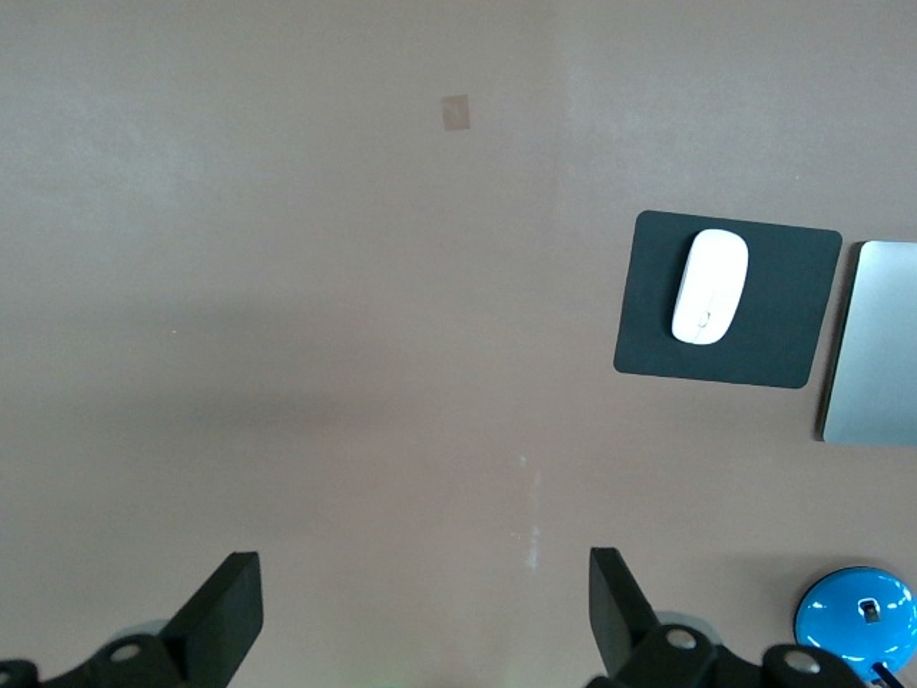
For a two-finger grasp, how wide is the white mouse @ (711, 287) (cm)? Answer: Around 5.7 centimetres across.
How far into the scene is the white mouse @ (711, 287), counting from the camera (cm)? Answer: About 52.6 centimetres from the camera.
